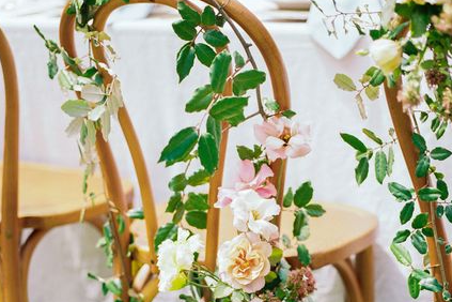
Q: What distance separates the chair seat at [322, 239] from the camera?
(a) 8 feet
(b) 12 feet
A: (a)
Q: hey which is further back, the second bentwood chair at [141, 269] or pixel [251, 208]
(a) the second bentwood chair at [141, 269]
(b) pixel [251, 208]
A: (a)
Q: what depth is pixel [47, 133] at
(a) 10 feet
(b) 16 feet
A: (a)
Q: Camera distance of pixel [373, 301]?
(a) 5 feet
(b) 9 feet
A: (b)
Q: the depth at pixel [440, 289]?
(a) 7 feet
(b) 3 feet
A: (a)
